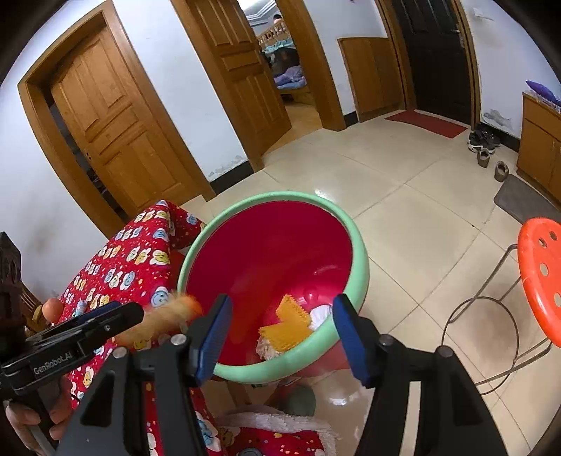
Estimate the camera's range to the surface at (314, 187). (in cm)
126.3 centimeters

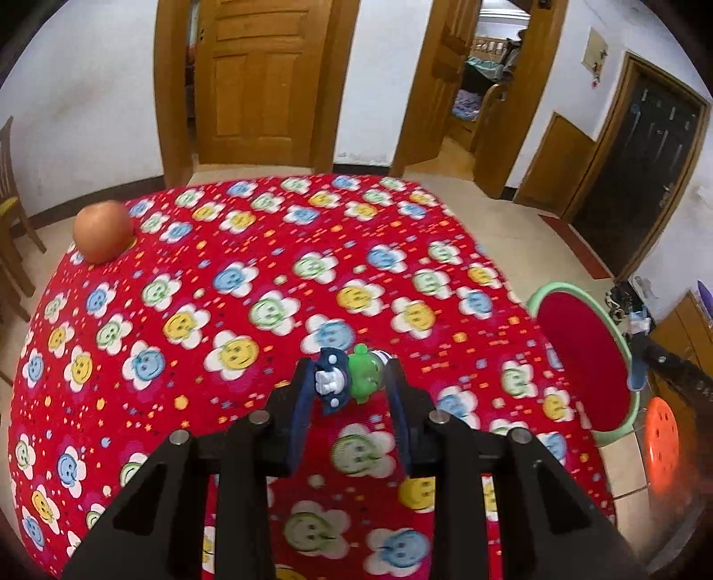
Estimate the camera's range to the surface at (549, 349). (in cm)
22.5 centimeters

